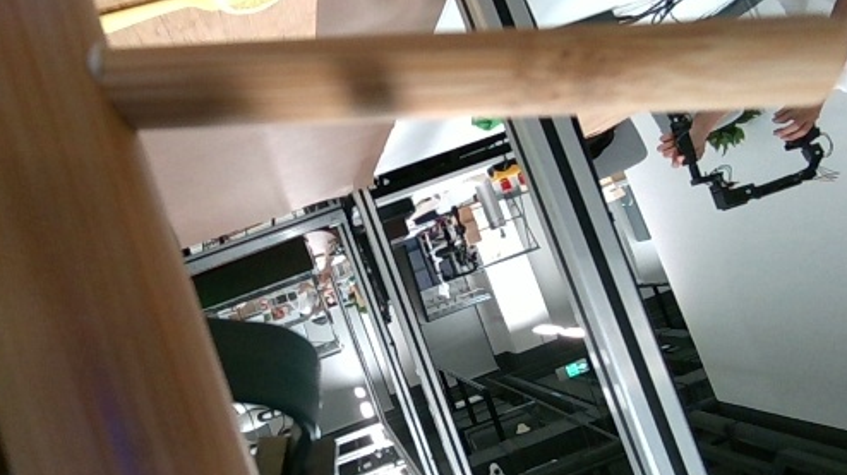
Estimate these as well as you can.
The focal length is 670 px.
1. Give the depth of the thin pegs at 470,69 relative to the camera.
7.1 centimetres
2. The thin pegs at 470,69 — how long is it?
7.8 centimetres
